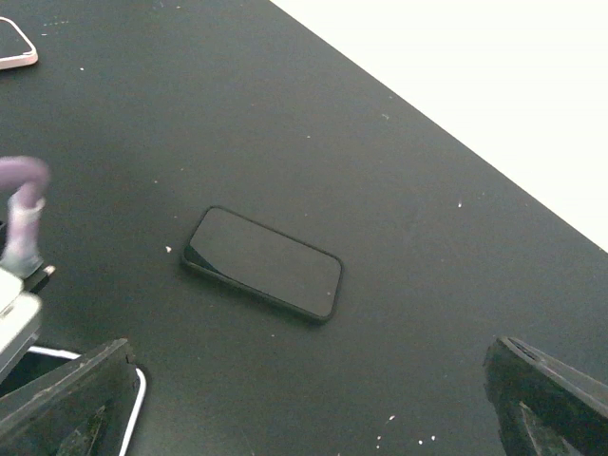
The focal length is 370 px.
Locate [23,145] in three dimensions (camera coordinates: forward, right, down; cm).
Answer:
(35.1, -26.4, -8.0)

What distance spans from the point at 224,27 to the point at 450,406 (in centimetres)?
59.2

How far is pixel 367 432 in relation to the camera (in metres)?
0.302

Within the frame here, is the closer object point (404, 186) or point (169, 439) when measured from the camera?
point (169, 439)

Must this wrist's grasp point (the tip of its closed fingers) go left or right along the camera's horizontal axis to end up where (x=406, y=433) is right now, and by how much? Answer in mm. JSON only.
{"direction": "right", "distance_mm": 87}

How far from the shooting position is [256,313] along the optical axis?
0.330 m

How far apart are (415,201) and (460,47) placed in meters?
0.253

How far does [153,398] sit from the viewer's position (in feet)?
0.883

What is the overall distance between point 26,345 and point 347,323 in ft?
0.836

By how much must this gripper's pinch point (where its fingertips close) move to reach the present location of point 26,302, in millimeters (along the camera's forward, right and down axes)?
(65, -123, -1)

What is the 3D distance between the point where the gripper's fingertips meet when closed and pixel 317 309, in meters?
0.251

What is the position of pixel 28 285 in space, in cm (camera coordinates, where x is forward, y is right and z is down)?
(16.7, -12.3, 2.6)

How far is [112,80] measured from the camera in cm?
43.6

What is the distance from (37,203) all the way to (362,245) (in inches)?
12.42

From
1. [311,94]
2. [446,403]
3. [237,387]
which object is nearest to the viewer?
[237,387]

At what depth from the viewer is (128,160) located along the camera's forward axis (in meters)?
0.380

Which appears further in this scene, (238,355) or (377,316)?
(377,316)

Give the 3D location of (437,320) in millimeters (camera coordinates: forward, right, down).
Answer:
(388, 144, 96)

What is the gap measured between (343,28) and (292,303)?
1.661ft

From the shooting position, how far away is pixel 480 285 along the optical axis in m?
0.436

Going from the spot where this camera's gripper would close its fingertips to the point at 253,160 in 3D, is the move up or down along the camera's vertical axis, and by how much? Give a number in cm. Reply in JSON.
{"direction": "up", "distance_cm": 11.4}

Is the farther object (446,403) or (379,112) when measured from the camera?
(379,112)

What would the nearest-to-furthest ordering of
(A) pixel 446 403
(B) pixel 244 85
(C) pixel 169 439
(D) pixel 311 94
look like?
1. (C) pixel 169 439
2. (A) pixel 446 403
3. (B) pixel 244 85
4. (D) pixel 311 94

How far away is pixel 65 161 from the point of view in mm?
356

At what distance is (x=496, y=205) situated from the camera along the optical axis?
0.536m

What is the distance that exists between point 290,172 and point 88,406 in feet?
1.253

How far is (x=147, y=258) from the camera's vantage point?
328 millimetres
